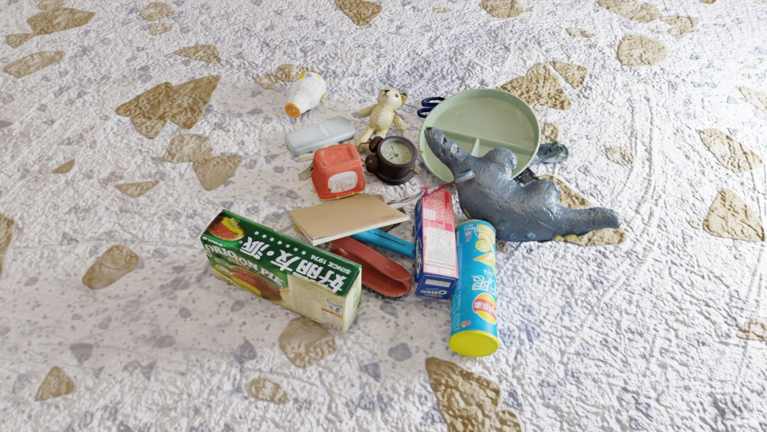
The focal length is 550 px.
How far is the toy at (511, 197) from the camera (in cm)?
93.2
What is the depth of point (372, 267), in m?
0.83
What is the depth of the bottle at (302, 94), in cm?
112.9
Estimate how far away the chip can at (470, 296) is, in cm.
85.2
